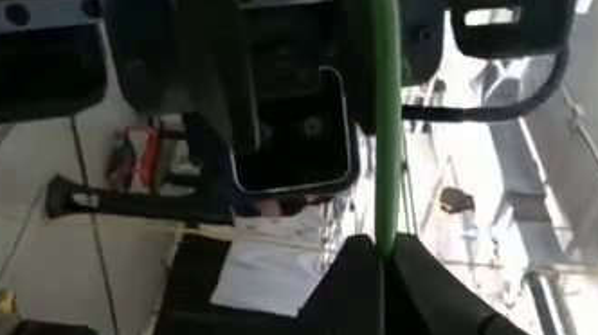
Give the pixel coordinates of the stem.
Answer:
[384, 36]

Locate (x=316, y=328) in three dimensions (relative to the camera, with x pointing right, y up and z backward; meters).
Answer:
(0.002, -0.019, -0.070)

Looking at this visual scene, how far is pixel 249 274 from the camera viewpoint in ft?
18.424

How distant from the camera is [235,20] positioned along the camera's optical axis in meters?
0.131

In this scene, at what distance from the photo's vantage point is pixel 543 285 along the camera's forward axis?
3984mm

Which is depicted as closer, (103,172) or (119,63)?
(119,63)

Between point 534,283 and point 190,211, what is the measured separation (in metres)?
2.440

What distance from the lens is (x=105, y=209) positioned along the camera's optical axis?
3290 mm

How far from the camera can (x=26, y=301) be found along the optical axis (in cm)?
299.9

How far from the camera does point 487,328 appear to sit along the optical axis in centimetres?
6.9

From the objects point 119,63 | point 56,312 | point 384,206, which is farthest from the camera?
point 56,312

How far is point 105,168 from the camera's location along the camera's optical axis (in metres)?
4.034

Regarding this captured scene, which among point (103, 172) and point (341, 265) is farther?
point (103, 172)

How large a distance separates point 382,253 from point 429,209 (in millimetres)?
4534

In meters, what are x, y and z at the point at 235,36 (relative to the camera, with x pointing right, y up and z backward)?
(-0.014, 0.029, -0.129)

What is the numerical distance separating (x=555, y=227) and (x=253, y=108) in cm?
460.4

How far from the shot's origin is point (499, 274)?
4.110 m

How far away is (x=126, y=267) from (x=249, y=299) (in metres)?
1.258
